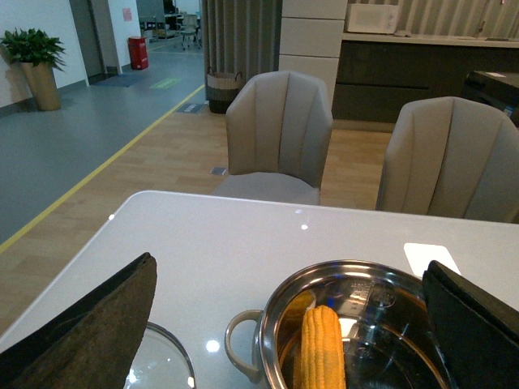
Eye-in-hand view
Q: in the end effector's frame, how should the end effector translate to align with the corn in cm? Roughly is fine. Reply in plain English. 6 cm to the right and 24 cm down in the gripper's frame.
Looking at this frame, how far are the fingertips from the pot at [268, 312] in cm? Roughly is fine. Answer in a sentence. The pot is 27 cm away.
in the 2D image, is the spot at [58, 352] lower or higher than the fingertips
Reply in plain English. In the 2D image, the spot at [58, 352] appears lower than the fingertips.
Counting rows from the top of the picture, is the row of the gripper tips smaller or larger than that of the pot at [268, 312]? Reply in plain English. The row number is smaller for the gripper tips.
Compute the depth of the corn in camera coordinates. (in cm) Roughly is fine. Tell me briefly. About 34 cm from the camera.
